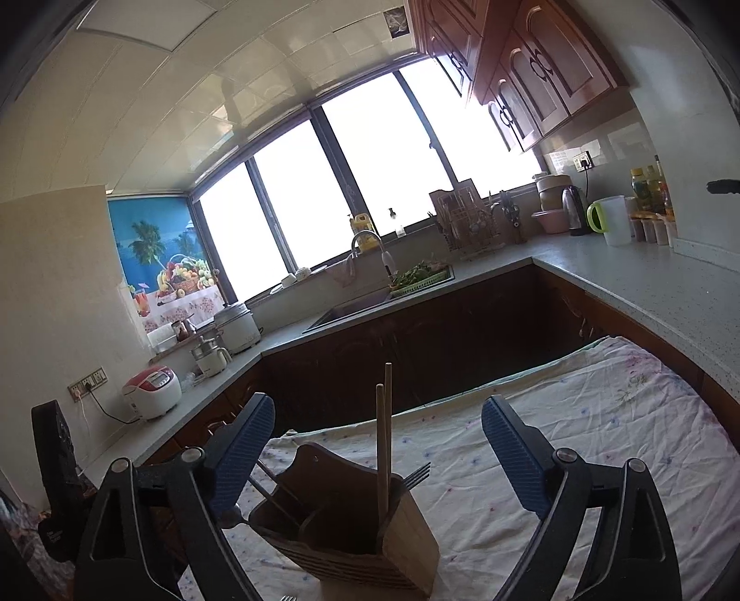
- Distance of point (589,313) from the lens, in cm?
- Approximately 62cm
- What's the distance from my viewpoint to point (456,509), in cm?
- Approximately 27cm
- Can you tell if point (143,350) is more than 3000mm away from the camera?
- No
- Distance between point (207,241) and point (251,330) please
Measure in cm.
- Approximately 104cm
